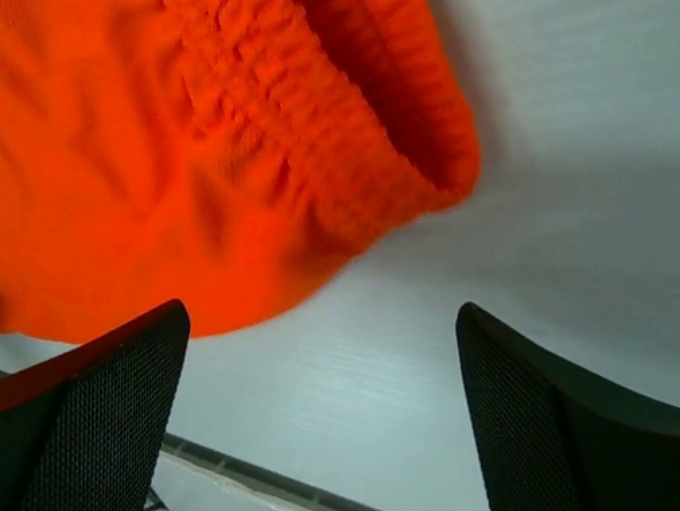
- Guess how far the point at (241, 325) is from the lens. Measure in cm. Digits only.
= 24.5
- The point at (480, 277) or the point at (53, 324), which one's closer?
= point at (480, 277)
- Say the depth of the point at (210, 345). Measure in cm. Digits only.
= 30.3
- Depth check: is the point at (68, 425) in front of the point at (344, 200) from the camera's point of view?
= Yes
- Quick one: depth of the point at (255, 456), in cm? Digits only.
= 36.2
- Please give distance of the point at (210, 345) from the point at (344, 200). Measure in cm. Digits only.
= 17.5
